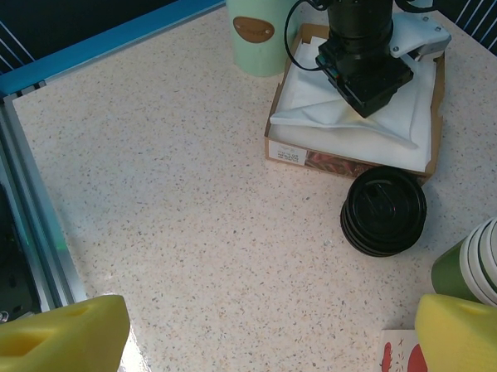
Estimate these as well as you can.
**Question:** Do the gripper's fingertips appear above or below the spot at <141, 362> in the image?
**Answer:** above

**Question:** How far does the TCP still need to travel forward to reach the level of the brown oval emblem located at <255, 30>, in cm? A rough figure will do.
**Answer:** ~43 cm

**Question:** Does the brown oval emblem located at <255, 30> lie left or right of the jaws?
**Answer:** left

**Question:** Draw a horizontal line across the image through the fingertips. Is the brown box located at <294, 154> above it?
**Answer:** yes

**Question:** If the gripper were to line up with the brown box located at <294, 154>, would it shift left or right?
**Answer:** right

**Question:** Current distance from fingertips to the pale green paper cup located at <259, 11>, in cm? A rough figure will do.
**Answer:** ~42 cm

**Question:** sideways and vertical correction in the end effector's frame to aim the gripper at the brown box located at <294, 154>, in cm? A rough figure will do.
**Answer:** 3 cm to the right / 7 cm down

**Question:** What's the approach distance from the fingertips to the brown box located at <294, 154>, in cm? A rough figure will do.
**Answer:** ~33 cm

